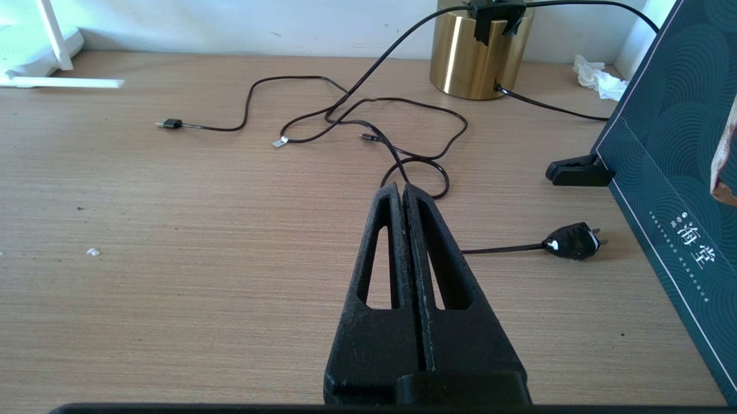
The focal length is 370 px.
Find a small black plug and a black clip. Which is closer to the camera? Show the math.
Small black plug: pixel (572, 242), depth: about 34.1 cm
Black clip: pixel (582, 171), depth: about 40.4 cm
Depths: 34.1 < 40.4
Closer: small black plug
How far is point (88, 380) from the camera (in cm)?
25.4
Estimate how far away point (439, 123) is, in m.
0.482
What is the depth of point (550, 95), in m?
0.533
